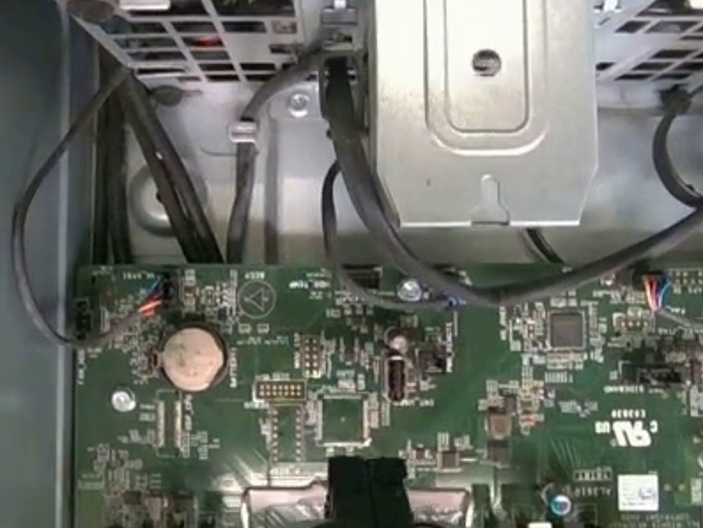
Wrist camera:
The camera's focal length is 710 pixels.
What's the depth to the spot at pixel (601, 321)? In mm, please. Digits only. 237
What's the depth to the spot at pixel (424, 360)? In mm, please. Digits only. 233
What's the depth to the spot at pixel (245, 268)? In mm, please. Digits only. 233
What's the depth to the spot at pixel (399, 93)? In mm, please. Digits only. 151
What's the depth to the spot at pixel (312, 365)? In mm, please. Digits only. 234
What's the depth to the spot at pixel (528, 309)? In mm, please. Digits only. 236
